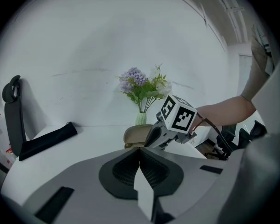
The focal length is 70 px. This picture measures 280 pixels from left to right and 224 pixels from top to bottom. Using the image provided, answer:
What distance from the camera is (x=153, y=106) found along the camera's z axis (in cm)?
44.5

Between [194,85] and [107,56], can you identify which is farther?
[194,85]

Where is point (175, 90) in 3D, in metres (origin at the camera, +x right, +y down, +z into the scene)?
(0.255, -0.156, 0.449)

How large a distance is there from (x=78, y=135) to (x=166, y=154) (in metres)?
0.417

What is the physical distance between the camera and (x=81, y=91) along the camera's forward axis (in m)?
0.288

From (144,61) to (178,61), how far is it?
25.0 cm

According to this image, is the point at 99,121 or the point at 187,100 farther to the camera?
the point at 187,100

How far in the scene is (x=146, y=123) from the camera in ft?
1.607

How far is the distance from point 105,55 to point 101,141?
1.366 ft

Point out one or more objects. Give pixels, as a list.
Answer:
- case (134, 133)

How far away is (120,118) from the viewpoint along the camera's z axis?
41.3cm

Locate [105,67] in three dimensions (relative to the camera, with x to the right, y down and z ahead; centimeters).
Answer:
(-16.9, -22.0, 28.5)

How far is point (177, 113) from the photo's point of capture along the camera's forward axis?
13.5 centimetres

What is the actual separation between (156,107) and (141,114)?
171 mm

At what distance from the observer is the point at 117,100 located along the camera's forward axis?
36.6 centimetres

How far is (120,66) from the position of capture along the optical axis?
1.002 ft

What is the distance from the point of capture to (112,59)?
0.919ft

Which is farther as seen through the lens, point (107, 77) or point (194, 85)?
point (194, 85)
